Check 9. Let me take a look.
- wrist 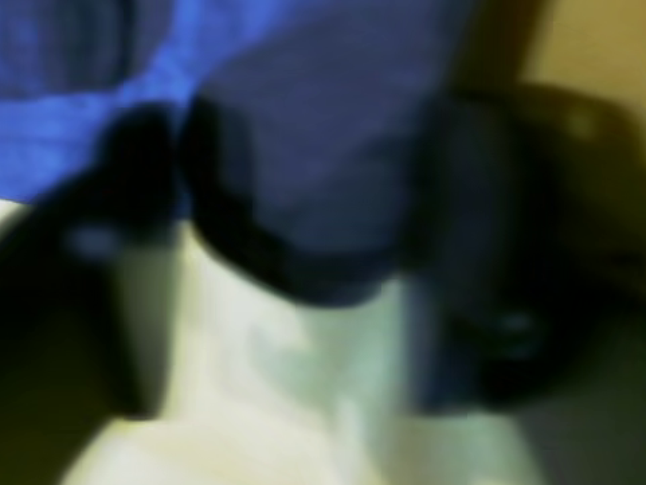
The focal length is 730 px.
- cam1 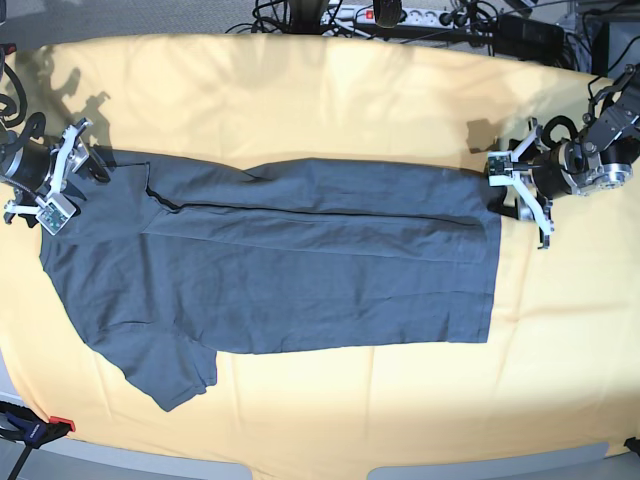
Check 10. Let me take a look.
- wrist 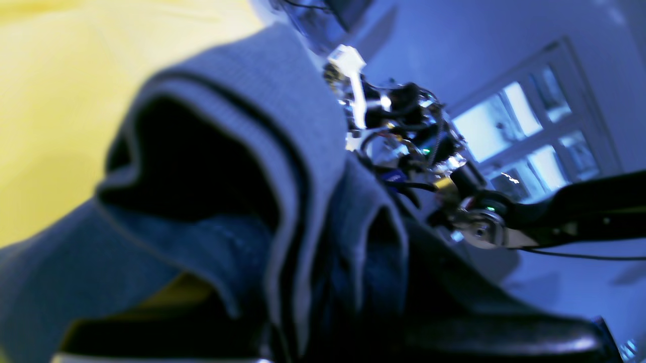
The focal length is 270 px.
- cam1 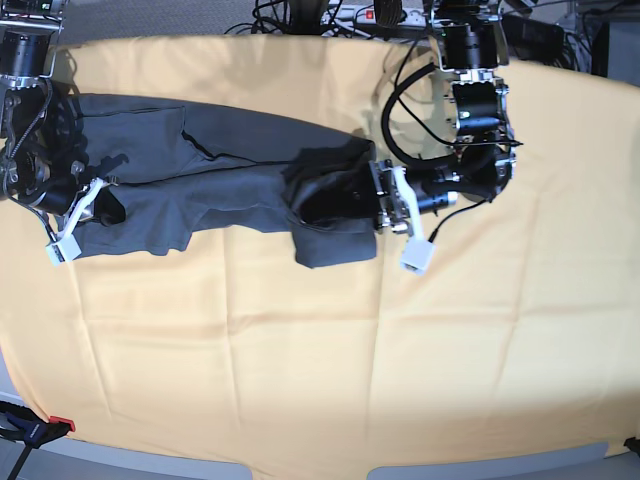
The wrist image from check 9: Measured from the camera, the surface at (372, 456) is 14.8 cm away.
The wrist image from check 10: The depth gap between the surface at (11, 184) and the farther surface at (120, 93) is 7.0 cm.
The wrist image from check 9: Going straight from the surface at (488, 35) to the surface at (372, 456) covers 8.6 cm.
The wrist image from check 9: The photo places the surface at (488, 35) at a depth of 9.9 cm.
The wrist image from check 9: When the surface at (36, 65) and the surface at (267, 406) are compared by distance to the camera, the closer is the surface at (36, 65).
